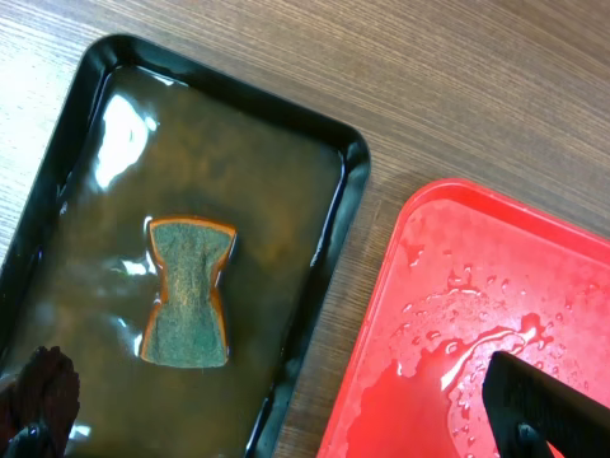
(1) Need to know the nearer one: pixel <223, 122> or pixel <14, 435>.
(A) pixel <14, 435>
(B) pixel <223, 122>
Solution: A
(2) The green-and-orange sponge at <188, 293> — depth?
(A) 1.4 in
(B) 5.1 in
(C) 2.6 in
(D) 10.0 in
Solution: D
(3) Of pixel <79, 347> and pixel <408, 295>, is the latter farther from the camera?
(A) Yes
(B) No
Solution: A
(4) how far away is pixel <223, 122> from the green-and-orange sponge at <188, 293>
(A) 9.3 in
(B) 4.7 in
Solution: B
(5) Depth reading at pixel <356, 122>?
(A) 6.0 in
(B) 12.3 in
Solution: B
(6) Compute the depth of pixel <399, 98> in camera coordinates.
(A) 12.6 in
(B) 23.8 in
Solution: A
